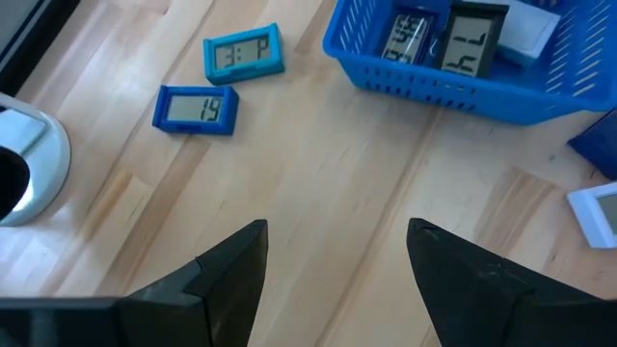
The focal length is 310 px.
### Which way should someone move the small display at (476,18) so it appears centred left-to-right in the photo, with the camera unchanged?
left

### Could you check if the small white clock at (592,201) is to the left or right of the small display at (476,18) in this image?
right

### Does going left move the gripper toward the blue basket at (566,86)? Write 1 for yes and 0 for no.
0

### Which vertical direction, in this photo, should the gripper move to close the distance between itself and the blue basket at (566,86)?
up

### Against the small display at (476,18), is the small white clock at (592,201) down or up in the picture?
down

